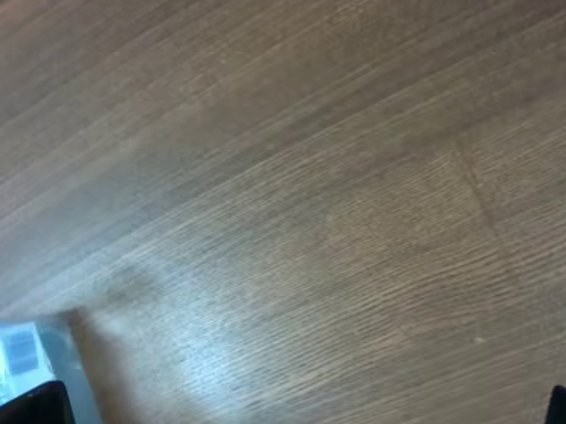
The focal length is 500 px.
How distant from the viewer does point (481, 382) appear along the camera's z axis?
281 millimetres

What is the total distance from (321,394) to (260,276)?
0.282 feet

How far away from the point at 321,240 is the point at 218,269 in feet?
0.249

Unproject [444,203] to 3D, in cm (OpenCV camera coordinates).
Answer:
(10.0, -0.5, 29.8)

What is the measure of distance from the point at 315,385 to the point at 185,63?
9.60 inches

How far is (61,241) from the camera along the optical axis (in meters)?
0.393

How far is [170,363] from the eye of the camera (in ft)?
1.155

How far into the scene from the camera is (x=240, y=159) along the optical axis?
34.8 cm

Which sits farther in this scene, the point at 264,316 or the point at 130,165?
the point at 130,165

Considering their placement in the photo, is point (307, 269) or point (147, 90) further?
point (147, 90)

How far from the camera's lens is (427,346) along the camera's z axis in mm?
294

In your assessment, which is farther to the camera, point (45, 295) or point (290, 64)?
point (45, 295)

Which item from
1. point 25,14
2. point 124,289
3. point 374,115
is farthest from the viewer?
point 25,14

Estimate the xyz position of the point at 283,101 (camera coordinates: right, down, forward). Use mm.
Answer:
(1, -75, 341)

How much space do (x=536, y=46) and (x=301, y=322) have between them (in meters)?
0.224

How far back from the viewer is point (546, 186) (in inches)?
10.96

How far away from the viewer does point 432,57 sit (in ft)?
1.012

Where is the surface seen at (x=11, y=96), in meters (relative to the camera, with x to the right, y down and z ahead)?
(-0.220, -0.094, 0.423)

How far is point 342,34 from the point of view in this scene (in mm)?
330

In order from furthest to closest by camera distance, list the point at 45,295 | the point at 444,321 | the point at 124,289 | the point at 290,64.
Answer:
the point at 45,295 > the point at 124,289 > the point at 290,64 > the point at 444,321

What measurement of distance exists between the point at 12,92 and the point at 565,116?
0.413 meters

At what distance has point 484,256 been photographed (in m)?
0.287

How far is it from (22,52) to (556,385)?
0.460 m
